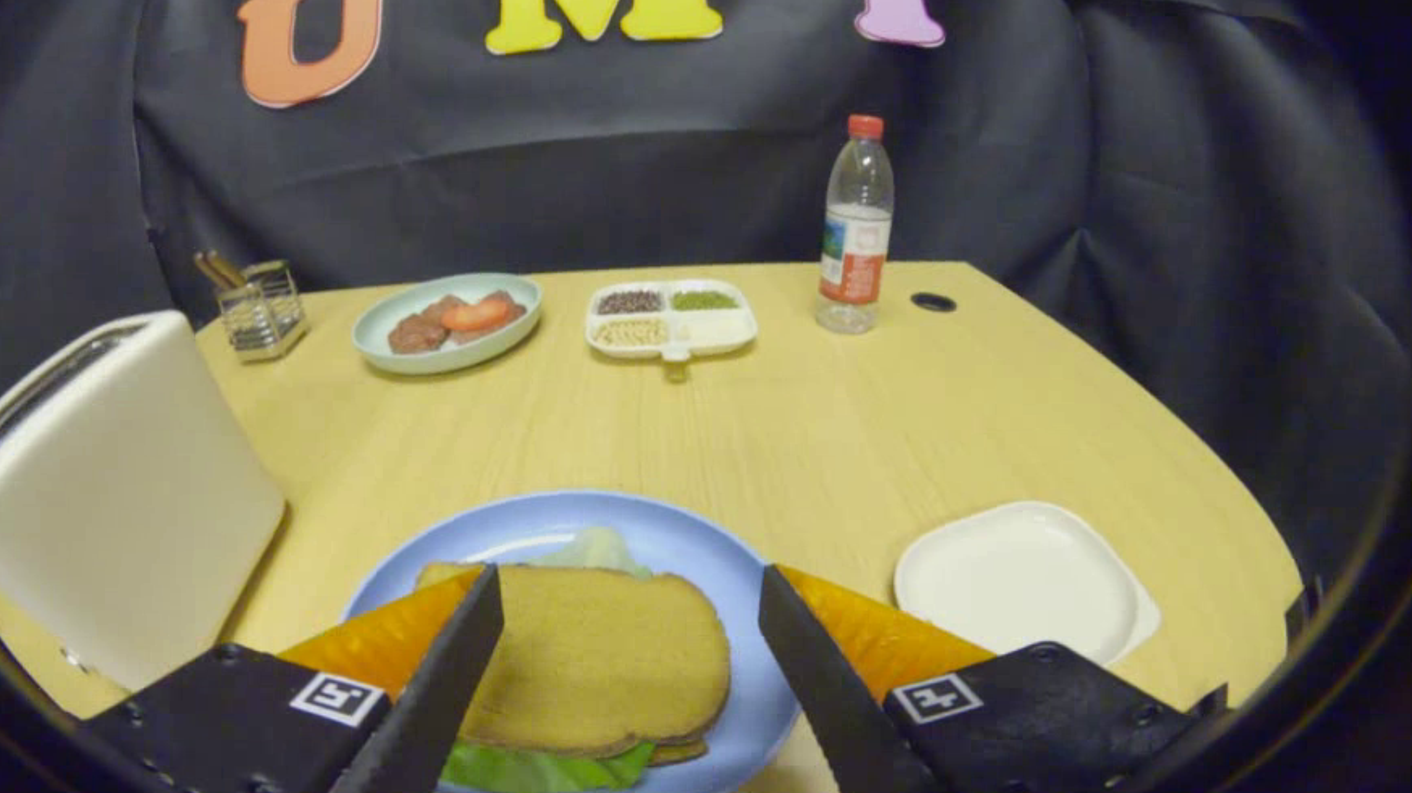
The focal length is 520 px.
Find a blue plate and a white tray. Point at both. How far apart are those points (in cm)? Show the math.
Blue plate: at (524, 527), depth ≈ 26.2 cm
White tray: at (703, 333), depth ≈ 47.4 cm
Gap across the image ≈ 17.3 cm
Depth gap = 47.4 − 26.2 = 21.2 cm
Total distance = √(gap across the image² + depth gap²) = √(17.3² + 21.2²) = 27.4 cm
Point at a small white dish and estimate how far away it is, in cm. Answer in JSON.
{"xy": [451, 357], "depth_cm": 42.7}
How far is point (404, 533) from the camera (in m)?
0.267
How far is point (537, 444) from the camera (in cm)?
35.2
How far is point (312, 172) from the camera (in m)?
0.656
